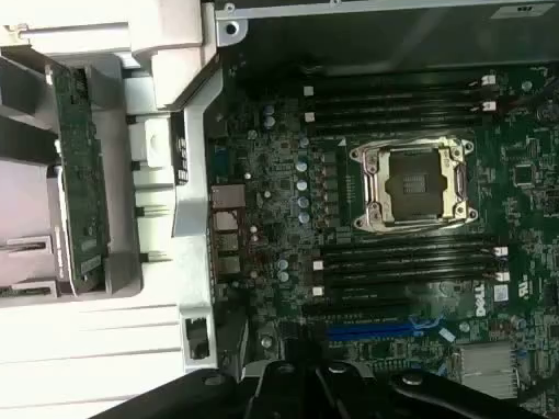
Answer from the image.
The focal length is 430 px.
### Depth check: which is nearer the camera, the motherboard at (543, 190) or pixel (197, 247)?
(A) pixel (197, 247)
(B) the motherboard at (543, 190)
A

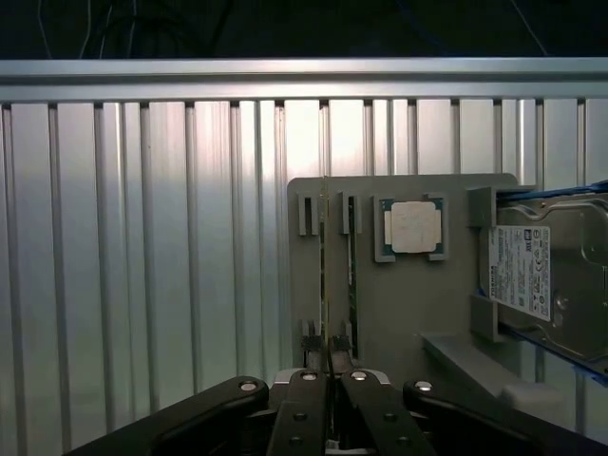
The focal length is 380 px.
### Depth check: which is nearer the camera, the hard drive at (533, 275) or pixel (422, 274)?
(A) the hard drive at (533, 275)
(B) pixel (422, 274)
A

